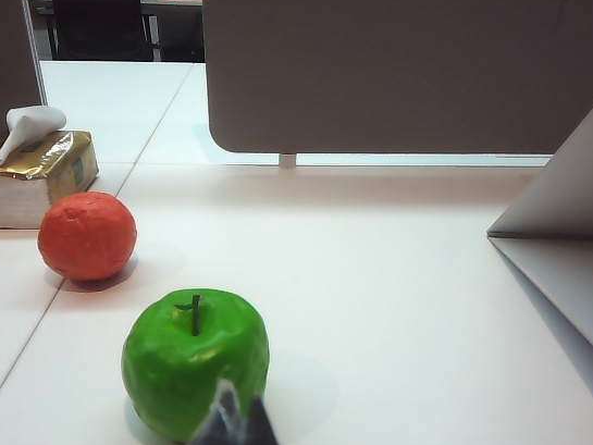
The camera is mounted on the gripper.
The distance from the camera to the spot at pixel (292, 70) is 59cm.
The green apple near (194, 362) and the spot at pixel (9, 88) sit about 50cm from each other.
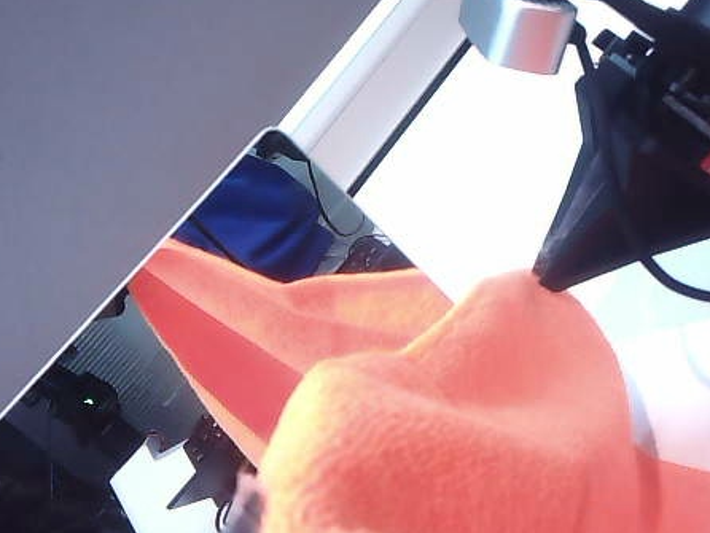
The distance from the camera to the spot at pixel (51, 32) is 51cm.
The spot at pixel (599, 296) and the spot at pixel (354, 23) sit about 39cm from each other.
